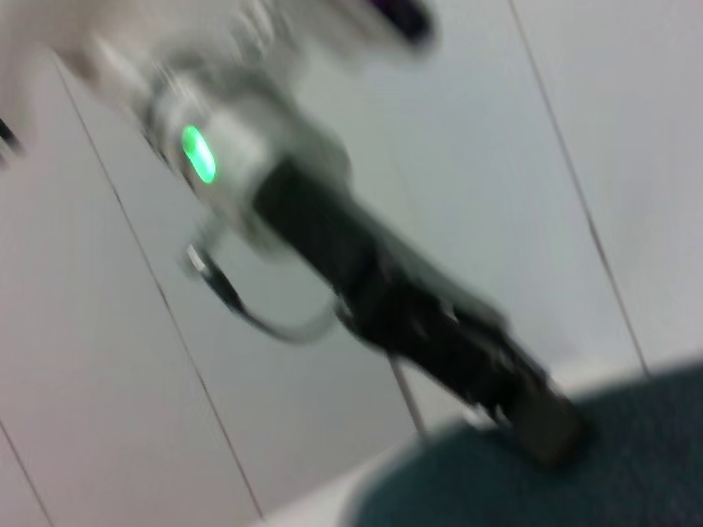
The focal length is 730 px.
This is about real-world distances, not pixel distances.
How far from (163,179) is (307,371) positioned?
1.539ft

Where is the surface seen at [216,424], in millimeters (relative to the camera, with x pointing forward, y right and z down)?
(1448, -268, 318)

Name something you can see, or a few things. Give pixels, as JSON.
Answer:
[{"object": "bag", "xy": [597, 487]}]

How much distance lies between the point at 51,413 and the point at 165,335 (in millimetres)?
253

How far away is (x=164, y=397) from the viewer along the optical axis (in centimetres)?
142.3

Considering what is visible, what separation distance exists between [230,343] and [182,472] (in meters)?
0.272

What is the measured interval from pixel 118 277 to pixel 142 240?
3.29 inches

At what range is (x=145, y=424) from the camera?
4.667ft

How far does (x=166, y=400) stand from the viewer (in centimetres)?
142.4

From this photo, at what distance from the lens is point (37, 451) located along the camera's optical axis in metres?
1.390

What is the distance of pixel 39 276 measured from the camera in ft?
4.431

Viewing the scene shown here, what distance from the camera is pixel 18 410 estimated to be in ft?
4.506

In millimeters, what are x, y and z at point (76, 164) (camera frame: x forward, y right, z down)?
(1334, -499, -181)

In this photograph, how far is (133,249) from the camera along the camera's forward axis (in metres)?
1.373

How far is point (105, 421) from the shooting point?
1.408 m
